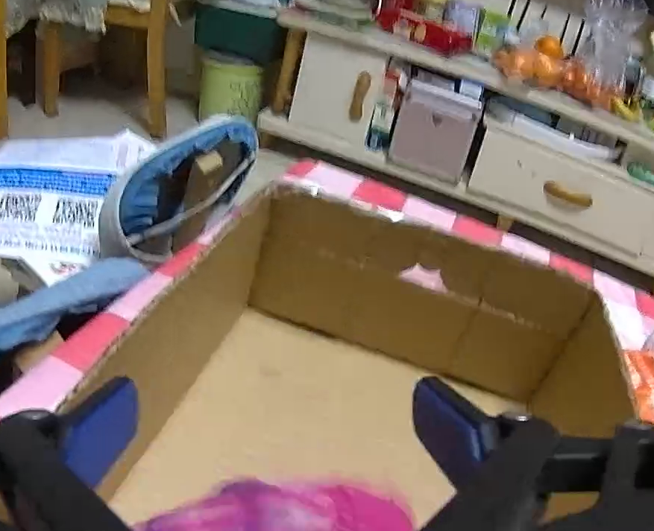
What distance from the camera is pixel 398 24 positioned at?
4.413 feet

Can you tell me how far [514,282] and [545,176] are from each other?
115.0 centimetres

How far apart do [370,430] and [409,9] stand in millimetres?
1413

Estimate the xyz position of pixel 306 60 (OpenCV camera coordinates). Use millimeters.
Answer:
(-51, -556, 1442)

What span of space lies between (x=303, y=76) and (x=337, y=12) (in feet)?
0.665

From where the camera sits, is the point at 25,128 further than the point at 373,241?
Yes

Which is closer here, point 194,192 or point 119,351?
point 119,351

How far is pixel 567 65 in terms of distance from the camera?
49.07 inches

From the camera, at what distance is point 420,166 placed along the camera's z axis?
1.445 metres

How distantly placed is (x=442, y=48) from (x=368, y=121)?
0.939ft

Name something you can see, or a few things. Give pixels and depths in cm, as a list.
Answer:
- open cardboard box (431, 301): 33.2 cm
- pink fluffy toy (282, 509): 19.0 cm
- TV cabinet (543, 152): 131.7 cm

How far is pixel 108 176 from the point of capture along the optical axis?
0.646m

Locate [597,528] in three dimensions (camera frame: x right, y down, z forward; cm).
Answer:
(3.5, 3.3, 6.0)

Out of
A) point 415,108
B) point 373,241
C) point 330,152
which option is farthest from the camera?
point 330,152

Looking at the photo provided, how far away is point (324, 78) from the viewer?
1.450m

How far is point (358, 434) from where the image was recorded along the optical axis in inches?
12.08

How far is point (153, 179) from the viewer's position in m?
0.509

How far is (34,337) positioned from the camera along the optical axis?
298mm
